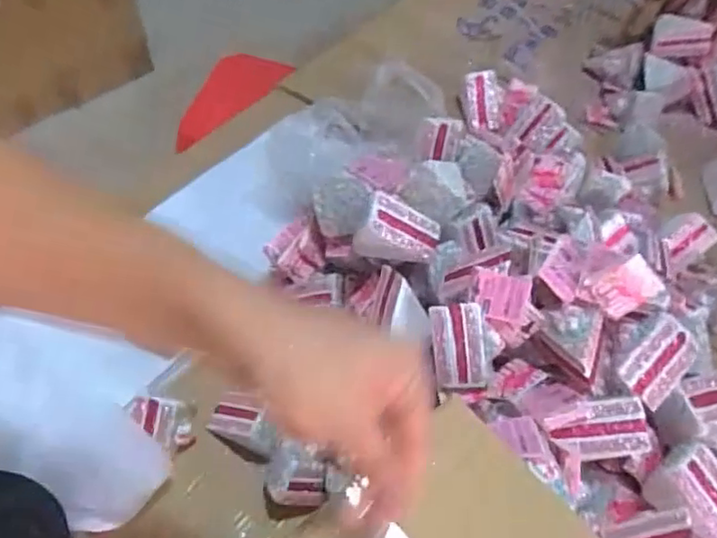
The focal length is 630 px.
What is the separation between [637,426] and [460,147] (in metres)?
0.442

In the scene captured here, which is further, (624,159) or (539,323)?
(624,159)

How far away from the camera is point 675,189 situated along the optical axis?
940mm

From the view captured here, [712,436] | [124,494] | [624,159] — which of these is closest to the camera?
[712,436]

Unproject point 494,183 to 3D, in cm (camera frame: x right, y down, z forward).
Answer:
(16.5, -10.3, 76.2)

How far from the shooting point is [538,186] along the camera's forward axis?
77.6 cm

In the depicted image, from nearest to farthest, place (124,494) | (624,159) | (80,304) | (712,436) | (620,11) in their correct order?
(80,304), (712,436), (124,494), (624,159), (620,11)

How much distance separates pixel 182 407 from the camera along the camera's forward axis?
2.236ft

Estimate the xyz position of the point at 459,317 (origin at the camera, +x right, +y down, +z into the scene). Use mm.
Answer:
(96, 46, 591)

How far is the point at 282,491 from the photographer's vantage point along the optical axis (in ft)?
2.060

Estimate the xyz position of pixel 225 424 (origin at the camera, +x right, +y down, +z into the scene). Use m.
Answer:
(-0.149, 0.175, 0.698)

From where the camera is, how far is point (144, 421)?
0.673m

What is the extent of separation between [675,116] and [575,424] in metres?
0.673

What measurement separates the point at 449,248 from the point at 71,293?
0.457 metres

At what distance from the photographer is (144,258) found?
1.103ft

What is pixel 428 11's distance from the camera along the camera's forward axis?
1.233 metres

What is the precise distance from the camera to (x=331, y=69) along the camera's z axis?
1310 millimetres

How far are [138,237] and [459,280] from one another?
0.384 m

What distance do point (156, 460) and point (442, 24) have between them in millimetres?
953

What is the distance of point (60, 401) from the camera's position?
680mm

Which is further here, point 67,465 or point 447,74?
point 447,74

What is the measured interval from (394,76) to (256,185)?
24.6 centimetres

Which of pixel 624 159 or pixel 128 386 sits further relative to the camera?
pixel 624 159
